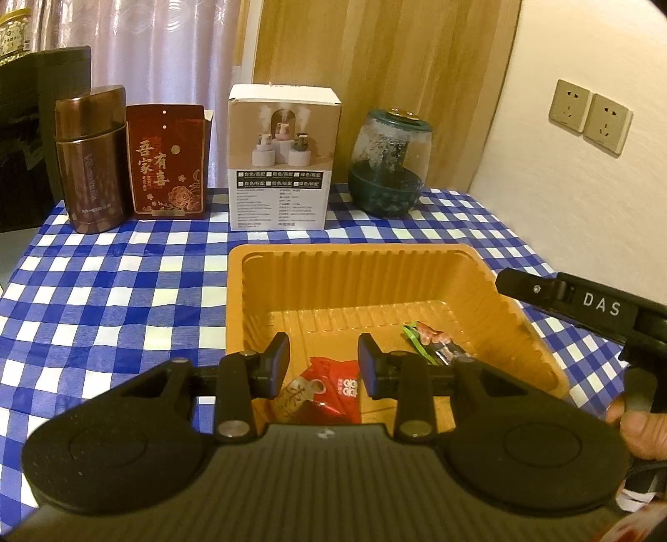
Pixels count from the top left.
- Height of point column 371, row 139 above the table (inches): 5
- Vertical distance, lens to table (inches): 9
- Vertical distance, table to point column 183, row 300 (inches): 0
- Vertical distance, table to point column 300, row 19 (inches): 12
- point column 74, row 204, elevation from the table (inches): 2
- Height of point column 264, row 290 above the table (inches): 1
